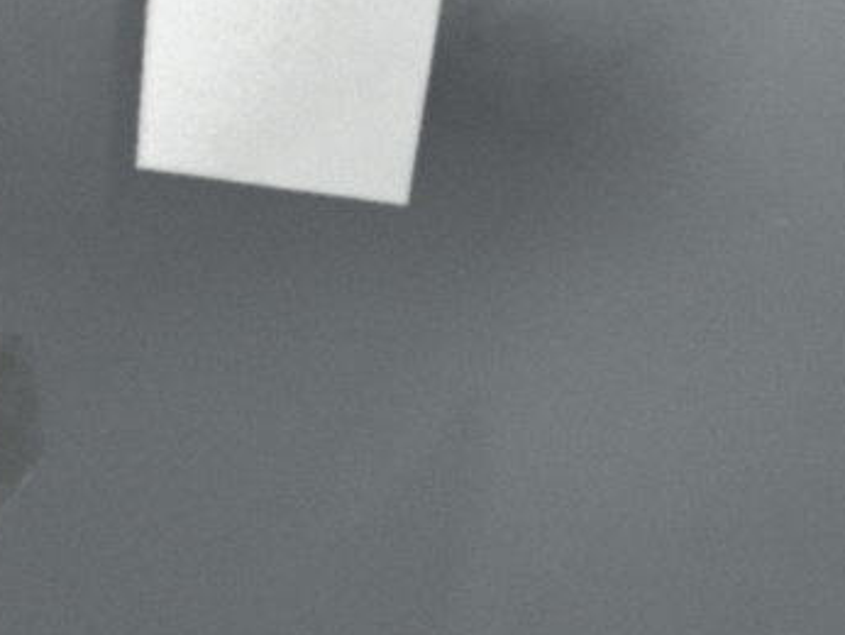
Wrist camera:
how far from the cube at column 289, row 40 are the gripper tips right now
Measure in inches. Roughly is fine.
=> Close to 3 in.
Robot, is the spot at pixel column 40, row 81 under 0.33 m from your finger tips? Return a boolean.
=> True
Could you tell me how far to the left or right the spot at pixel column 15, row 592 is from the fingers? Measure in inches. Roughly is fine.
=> About 4 in left, I think.
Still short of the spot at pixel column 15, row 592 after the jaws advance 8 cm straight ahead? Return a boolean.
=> True
